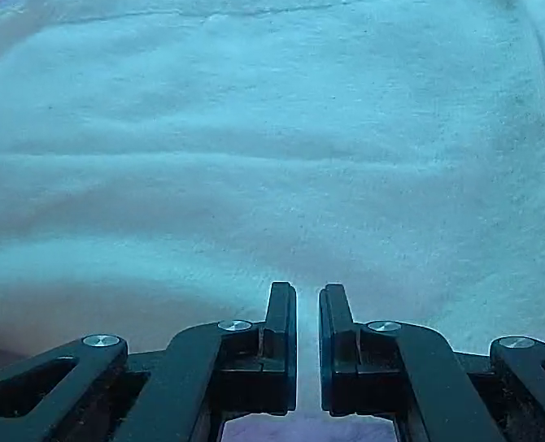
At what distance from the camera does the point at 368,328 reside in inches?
3.98

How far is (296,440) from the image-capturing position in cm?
18.4

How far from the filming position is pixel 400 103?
0.889ft

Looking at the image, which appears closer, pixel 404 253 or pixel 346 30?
pixel 404 253

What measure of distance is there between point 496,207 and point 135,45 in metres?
0.24

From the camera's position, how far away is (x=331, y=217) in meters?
0.24

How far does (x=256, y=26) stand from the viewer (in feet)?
1.14

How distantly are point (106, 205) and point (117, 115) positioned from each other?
6.6cm

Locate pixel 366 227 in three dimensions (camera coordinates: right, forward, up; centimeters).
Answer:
(3.6, 23.0, -0.3)

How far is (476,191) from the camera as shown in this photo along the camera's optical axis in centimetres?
23.0

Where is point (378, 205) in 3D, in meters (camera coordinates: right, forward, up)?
(0.041, 0.235, 0.006)

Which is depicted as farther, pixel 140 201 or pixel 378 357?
pixel 140 201

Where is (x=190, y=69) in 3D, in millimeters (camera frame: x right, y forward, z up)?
(-46, 328, 83)

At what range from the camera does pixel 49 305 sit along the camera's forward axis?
0.757 ft

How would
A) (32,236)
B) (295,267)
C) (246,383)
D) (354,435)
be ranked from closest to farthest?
(246,383), (354,435), (295,267), (32,236)

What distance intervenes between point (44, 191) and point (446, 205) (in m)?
0.19

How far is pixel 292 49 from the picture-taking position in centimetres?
32.0

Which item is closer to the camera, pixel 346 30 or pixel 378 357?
pixel 378 357

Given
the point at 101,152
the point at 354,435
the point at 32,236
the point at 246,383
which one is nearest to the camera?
the point at 246,383

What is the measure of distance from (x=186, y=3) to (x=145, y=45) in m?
0.05

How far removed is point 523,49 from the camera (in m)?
0.28

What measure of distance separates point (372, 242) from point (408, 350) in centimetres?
13.8
